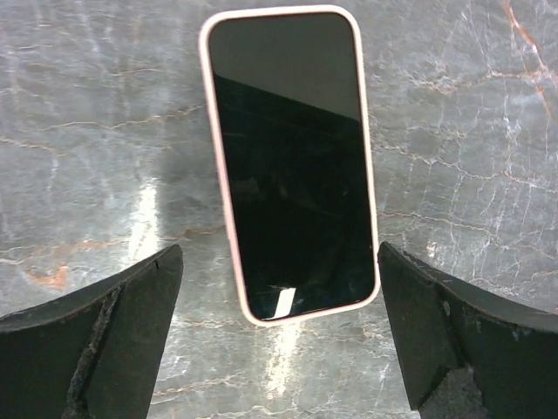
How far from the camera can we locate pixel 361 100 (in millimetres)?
166

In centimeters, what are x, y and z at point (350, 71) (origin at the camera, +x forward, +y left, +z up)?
(16.3, -3.2, 6.7)

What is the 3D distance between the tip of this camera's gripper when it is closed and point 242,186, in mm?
38

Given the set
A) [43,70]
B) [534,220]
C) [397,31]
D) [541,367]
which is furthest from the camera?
[534,220]

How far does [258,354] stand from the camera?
191mm

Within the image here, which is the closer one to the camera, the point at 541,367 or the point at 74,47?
the point at 541,367

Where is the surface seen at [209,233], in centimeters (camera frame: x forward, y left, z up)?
(17.6, 3.8, -1.2)

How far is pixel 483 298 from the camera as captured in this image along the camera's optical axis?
0.290ft

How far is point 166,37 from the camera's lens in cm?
15.9

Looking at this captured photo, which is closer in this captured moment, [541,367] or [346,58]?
[541,367]

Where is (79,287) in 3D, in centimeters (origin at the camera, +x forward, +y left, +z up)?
(17.0, 10.2, -3.9)

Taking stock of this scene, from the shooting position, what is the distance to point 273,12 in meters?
0.153

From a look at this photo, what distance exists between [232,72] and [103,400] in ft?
0.433

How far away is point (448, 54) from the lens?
0.596 ft

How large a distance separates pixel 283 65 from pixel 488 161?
0.129m

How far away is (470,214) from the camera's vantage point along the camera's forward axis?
19.8 cm

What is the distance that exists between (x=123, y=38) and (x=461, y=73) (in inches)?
6.82

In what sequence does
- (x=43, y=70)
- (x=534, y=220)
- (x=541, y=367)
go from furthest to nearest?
(x=534, y=220), (x=43, y=70), (x=541, y=367)

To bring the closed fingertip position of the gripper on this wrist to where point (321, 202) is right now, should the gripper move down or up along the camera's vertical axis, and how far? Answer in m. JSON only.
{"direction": "up", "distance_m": 0.023}

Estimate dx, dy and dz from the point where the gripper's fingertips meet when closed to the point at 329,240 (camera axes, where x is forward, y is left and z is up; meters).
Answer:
(0.025, -0.025, 0.003)

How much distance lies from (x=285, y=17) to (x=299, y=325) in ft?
0.514

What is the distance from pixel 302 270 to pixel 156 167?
0.292ft

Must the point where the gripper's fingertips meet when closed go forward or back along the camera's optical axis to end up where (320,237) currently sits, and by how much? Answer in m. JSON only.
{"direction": "forward", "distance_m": 0.024}

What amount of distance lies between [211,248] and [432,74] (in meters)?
0.149

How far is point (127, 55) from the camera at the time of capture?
0.516ft

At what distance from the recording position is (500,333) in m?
0.067

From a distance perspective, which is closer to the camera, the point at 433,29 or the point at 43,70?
the point at 43,70
